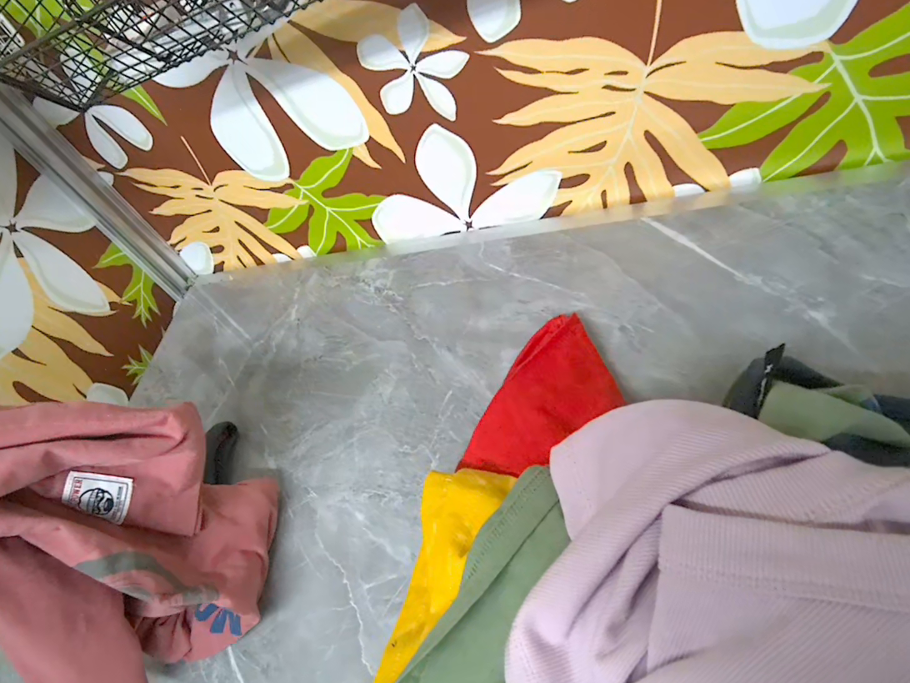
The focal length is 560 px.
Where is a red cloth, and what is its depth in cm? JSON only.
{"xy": [559, 390], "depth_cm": 41.4}
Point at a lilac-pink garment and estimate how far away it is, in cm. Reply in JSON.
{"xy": [887, 623], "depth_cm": 17.9}
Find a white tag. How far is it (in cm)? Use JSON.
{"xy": [92, 491], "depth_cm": 37.8}
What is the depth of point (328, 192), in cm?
64.8
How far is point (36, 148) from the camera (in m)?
0.68
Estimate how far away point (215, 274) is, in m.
0.82
